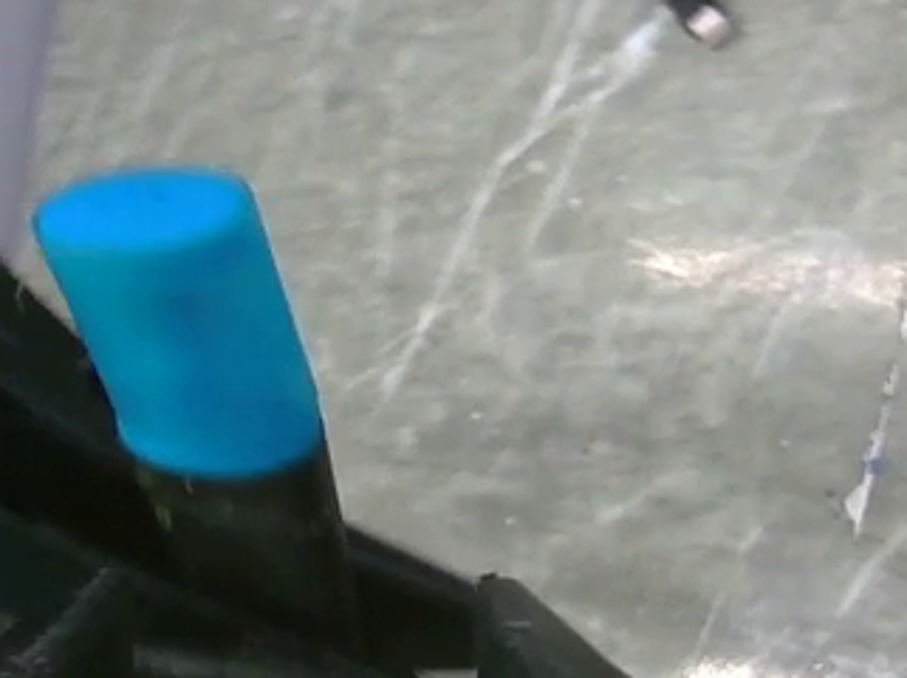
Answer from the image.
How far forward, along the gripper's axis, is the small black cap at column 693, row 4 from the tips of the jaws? 28.5 centimetres forward.
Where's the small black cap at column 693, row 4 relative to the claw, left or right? right
